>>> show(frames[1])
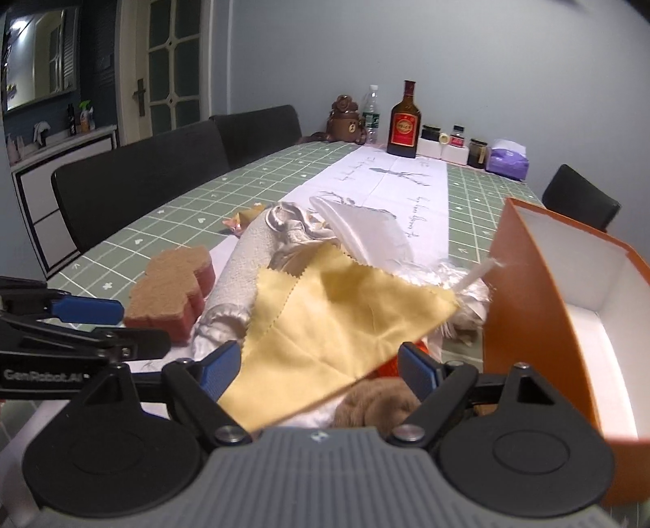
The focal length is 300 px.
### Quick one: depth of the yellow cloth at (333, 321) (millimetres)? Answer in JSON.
{"result_mm": 223}

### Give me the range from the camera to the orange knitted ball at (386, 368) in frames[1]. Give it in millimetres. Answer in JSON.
{"result_mm": 208}

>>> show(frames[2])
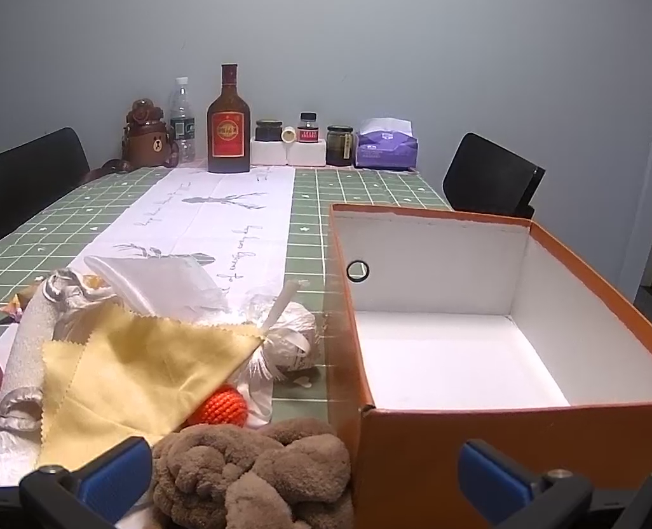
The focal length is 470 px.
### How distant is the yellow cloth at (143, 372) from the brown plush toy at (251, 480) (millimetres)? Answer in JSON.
{"result_mm": 139}

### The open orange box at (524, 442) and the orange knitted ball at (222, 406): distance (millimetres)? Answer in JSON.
{"result_mm": 193}

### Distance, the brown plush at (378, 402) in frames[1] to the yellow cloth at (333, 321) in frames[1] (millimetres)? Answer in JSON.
{"result_mm": 77}

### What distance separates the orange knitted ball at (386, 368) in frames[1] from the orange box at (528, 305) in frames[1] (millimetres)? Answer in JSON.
{"result_mm": 117}

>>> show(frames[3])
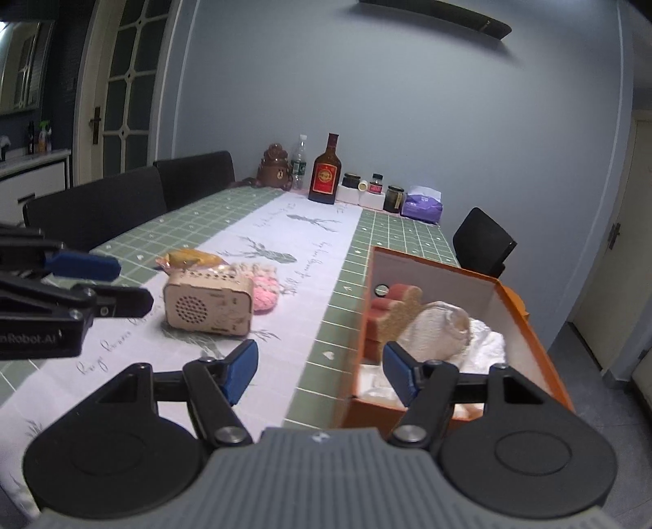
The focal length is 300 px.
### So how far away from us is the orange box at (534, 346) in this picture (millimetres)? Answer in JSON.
{"result_mm": 283}

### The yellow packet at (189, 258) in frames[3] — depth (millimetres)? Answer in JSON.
{"result_mm": 473}

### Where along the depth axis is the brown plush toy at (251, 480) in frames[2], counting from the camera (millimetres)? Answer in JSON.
{"result_mm": 200}

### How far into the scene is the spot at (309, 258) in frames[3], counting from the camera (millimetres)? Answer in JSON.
{"result_mm": 643}

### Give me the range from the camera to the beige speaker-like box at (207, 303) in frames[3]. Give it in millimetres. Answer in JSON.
{"result_mm": 359}

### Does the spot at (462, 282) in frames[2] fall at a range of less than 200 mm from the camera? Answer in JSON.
{"result": false}

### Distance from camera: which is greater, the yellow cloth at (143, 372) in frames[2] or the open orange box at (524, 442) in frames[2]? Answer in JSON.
{"result": "yellow cloth"}

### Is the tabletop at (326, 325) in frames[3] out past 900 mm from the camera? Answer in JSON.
{"result": false}

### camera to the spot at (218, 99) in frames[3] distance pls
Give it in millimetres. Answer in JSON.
{"result_mm": 1142}

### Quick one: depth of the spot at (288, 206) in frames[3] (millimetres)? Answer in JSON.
{"result_mm": 972}

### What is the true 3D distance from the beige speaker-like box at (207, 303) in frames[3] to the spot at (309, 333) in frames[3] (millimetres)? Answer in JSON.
{"result_mm": 150}

